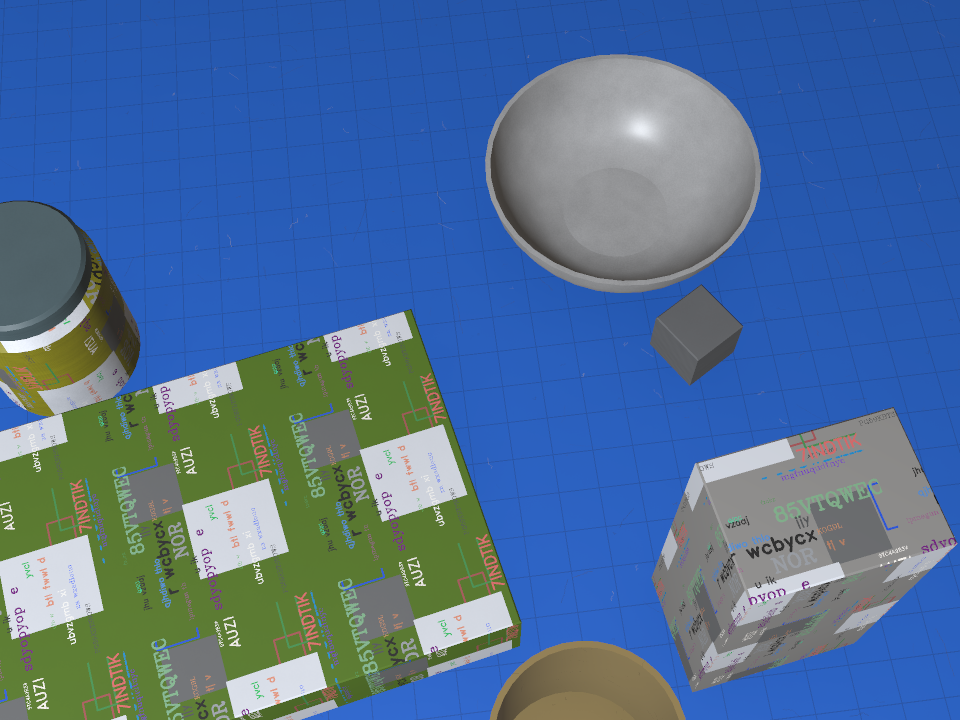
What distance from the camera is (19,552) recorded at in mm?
676

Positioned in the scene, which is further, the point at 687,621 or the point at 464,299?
the point at 464,299

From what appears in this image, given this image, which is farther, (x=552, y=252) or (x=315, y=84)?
(x=315, y=84)

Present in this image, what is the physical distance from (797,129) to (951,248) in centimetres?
12.2

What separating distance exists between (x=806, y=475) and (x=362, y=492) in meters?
0.238

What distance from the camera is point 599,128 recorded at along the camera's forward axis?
0.829 m

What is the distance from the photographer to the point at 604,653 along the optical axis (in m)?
0.606

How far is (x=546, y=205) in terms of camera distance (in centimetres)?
81.5

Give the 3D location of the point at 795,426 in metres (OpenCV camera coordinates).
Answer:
(0.180, 0.038, 0.757)

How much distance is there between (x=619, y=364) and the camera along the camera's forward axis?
2.541 ft

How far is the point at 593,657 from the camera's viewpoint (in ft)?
2.026

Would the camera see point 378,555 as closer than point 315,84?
Yes

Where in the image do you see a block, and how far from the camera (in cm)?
(695, 334), 74.4 cm

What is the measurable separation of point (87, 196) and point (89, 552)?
0.840 feet

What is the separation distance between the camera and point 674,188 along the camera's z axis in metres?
0.820

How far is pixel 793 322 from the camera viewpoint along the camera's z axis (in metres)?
0.785

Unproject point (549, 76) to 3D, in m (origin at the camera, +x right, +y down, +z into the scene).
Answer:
(0.042, -0.171, 0.798)

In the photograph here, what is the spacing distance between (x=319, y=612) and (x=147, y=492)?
0.113 m
